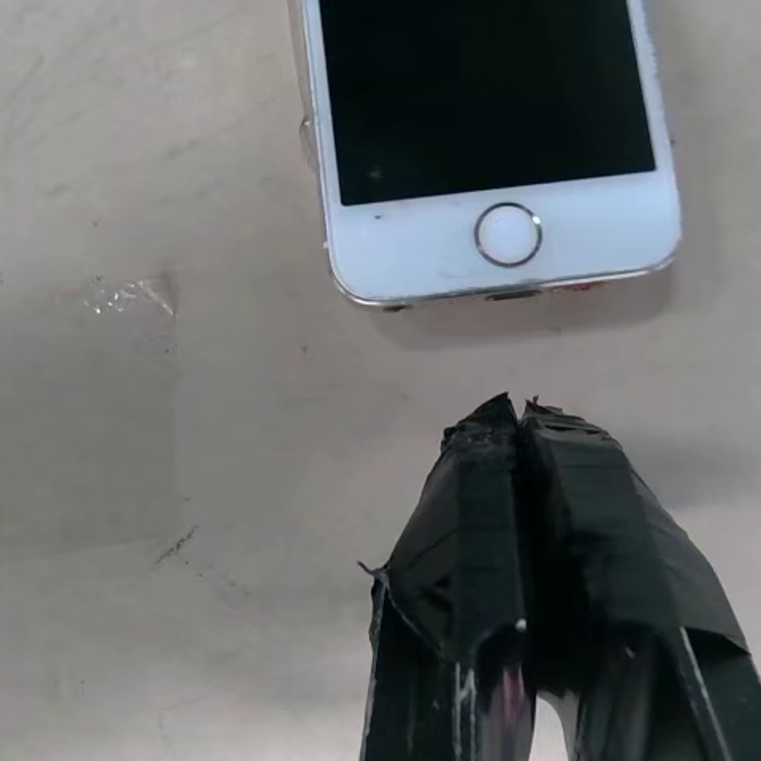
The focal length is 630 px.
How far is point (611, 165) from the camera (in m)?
0.103
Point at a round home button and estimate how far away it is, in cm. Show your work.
Pixel: (508, 230)
Edges: (474, 235), (543, 235)
Span in the image = 543 - 474 = 69 px
Physical span ≈ 1.1 cm
Depth = focal length × physical span / span in the image = 630 × 1.1 / 69 = 10.0 cm
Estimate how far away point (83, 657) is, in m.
0.110
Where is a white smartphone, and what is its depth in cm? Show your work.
Pixel: (493, 146)
Edges: (317, 159), (663, 111)
Span in the image = √((663 - 317)² + (159 - 111)²) = 349 px
Physical span ≈ 5.7 cm
Depth = focal length × physical span / span in the image = 630 × 5.7 / 349 = 10.3 cm
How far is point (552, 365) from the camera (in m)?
0.113
